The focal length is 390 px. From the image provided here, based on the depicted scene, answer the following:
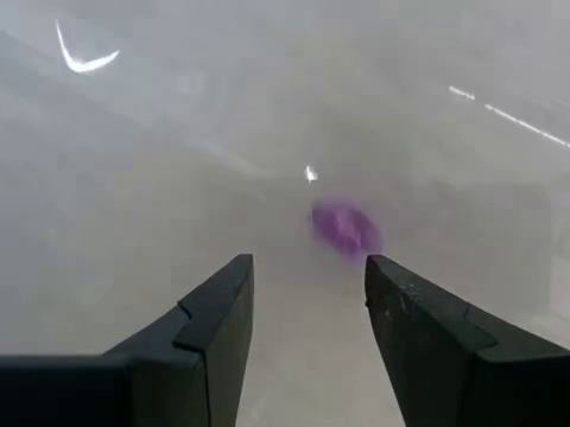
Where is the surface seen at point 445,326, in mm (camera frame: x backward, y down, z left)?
(-69, 20, -29)

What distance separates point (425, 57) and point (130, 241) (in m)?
0.109

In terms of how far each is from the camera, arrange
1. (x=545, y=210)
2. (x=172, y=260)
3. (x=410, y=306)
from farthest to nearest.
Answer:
(x=172, y=260), (x=545, y=210), (x=410, y=306)

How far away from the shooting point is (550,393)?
4.7cm

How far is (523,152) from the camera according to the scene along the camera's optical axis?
10.8cm

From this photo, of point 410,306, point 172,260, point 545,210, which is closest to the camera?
point 410,306

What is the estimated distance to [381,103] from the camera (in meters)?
0.111

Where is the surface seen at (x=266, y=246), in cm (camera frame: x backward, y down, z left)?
(-12.4, 1.0, 0.6)

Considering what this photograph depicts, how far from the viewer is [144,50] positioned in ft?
0.392

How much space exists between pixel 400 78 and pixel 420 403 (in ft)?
0.273

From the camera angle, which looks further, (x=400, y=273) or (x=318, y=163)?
(x=318, y=163)

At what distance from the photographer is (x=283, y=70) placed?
0.374 feet

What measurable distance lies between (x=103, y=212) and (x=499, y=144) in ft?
0.413

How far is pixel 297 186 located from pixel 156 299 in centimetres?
6.4

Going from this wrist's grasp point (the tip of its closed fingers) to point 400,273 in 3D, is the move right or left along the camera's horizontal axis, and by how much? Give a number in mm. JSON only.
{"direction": "right", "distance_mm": 18}

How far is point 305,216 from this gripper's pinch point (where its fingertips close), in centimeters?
2.1

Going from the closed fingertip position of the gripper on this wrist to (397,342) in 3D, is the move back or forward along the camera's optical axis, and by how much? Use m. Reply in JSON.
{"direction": "back", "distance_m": 0.021}

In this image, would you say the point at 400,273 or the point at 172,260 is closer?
the point at 400,273

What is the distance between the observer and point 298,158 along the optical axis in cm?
11.8

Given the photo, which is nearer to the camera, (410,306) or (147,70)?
(410,306)

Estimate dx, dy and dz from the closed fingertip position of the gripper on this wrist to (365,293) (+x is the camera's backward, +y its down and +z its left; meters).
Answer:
(-0.004, 0.005, -0.013)

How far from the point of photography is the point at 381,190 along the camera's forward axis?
0.116 meters

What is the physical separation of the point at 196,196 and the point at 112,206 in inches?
1.21

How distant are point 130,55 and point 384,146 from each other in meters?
0.084

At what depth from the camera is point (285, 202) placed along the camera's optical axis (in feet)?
0.396

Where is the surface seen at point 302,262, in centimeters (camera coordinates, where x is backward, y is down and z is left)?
(-12.3, 1.6, -0.5)

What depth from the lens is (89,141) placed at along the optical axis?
12.8cm
